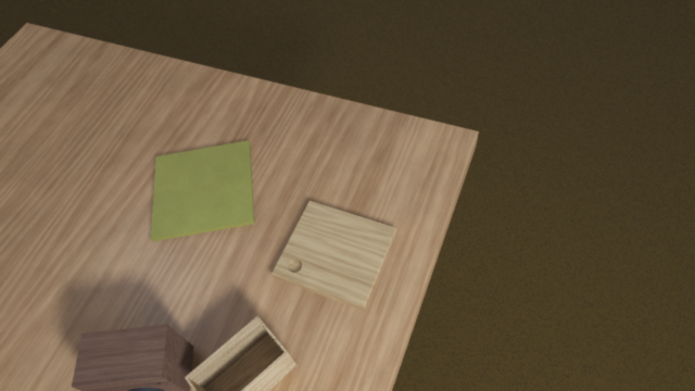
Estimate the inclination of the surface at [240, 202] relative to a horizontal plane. 0°
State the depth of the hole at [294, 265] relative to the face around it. 0.5 centimetres
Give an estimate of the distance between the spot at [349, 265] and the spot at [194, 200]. 18.5 centimetres
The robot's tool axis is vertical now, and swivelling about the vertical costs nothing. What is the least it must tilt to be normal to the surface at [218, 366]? 90°
